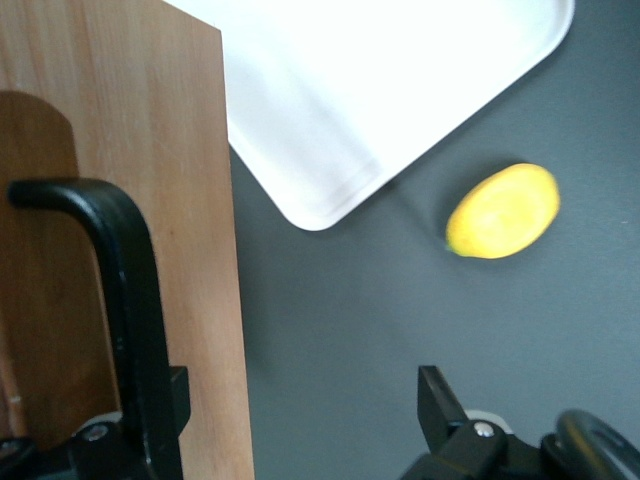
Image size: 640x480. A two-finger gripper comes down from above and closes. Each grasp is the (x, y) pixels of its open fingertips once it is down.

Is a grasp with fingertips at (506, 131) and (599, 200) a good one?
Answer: No

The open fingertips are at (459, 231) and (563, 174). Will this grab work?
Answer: No

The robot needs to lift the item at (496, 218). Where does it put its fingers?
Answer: [[464, 175], [533, 247]]

